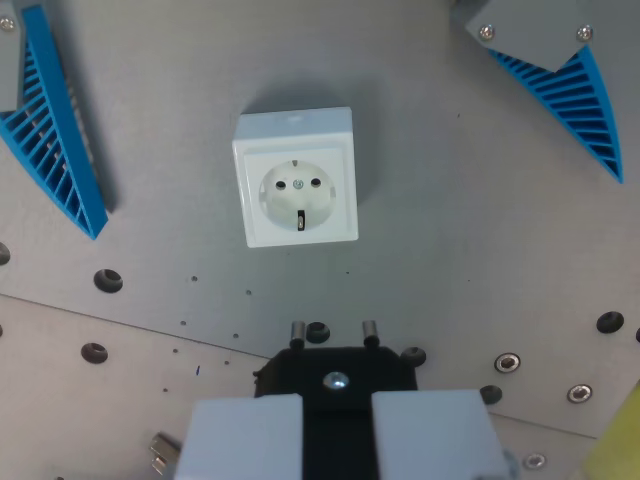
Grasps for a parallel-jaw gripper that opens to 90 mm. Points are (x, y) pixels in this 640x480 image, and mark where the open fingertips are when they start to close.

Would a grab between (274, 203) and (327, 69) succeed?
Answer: No

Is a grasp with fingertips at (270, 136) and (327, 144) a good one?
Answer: No

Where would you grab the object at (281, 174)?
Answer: [[225, 179], [374, 168]]

